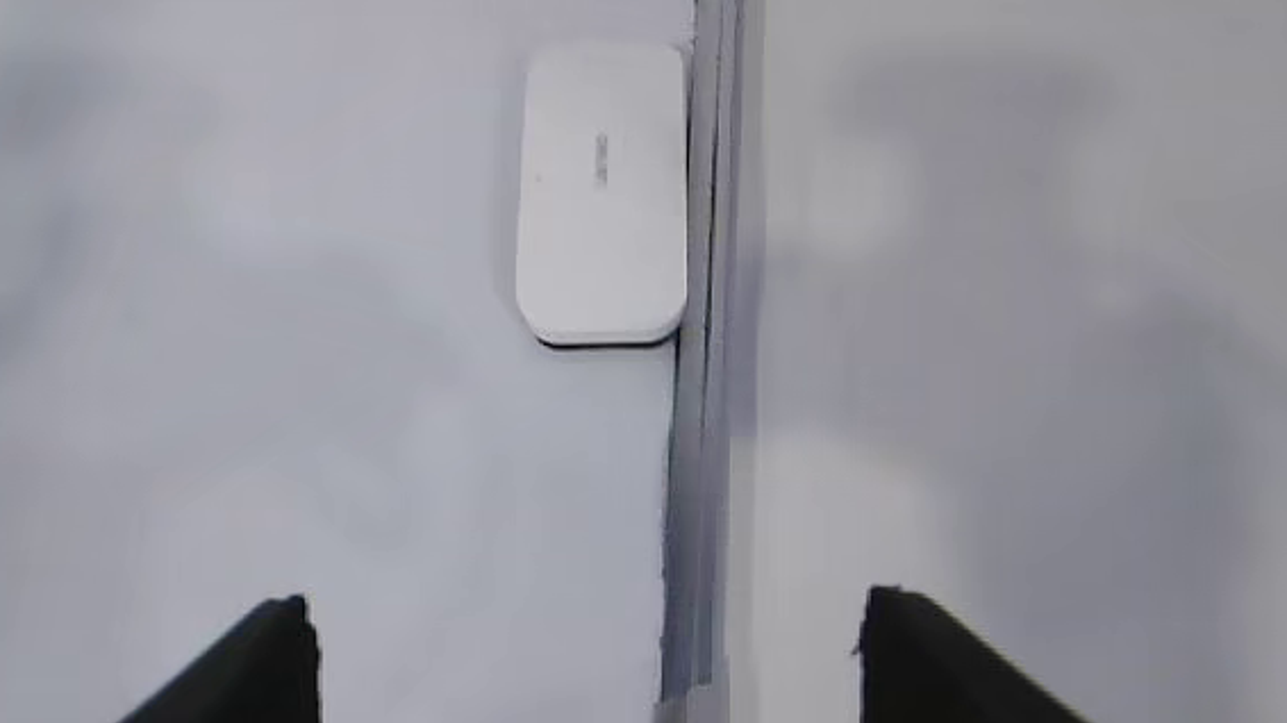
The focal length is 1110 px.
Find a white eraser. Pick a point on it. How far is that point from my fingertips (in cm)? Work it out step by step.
Where the fingertips would meet: pixel (583, 665), depth ≈ 12.1 cm
White eraser: pixel (601, 189), depth ≈ 40.2 cm
Forward = object depth - fingertip depth = 40.2 - 12.1 = 28.1 cm
Right of the fingertips ≈ 0.4 cm
Down from the fingertips ≈ -11.2 cm
Distance = √(forward² + right² + down²) = √(28.1² + 0.4² + (-11.2)²) = 30.3 cm
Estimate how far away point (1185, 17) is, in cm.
46.3
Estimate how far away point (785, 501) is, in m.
0.39
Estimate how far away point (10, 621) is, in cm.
38.2
